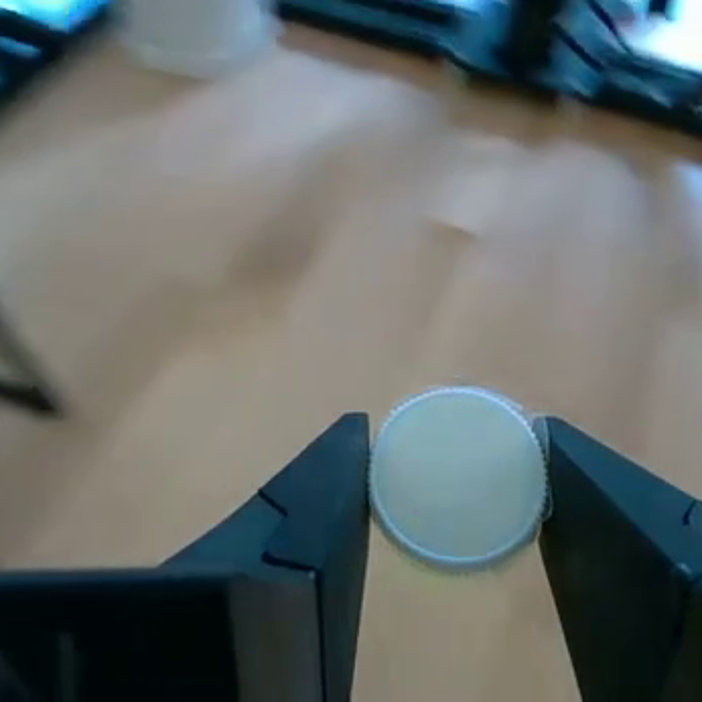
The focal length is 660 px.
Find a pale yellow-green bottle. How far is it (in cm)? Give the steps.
Location: (455, 477)
Endpoints: (458, 386), (458, 571)
Apparent span = 571 - 386 = 185 px
True span ≈ 2.7 cm
Depth = focal length * true span / apparent span = 660 * 2.7 / 185 = 9.6 cm
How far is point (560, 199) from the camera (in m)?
0.509
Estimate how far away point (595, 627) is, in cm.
8.1
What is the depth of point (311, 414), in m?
0.386
